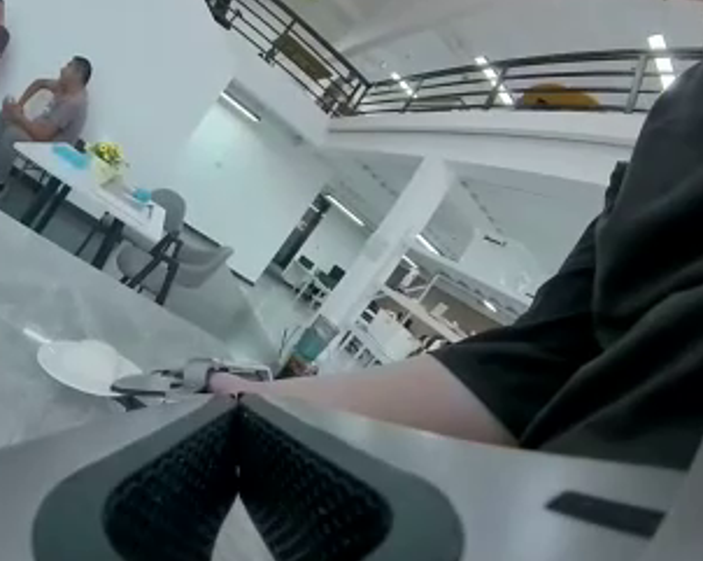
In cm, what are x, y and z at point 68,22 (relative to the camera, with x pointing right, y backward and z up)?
(-222.4, -176.2, 216.6)

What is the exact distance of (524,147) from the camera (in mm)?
2560

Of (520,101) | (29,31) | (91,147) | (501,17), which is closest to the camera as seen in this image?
(91,147)

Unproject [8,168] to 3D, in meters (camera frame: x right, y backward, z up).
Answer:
(-2.343, -1.573, 0.724)

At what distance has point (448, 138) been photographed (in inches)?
125.04

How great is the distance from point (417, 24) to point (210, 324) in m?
5.293

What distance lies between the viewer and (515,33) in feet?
16.317

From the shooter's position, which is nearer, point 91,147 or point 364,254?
point 91,147

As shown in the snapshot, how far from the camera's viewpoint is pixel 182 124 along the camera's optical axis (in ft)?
8.846

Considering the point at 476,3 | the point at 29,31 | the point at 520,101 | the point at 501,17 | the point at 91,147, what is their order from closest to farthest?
the point at 91,147 < the point at 29,31 < the point at 520,101 < the point at 476,3 < the point at 501,17

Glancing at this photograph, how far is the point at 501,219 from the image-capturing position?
167.67 inches

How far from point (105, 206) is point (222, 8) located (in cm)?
454.2

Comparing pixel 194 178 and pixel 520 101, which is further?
pixel 194 178

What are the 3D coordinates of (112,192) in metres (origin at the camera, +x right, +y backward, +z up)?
(-0.990, -1.206, 0.359)

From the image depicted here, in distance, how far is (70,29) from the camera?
1.798 metres

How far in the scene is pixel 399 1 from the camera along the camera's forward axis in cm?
536.9

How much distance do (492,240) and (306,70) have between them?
4057 millimetres

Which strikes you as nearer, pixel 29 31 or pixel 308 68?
pixel 29 31

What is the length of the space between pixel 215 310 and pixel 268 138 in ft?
11.221

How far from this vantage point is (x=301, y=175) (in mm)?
6024

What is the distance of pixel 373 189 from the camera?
234.04 inches

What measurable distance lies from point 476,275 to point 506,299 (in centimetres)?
27.2

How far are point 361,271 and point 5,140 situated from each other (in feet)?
10.057
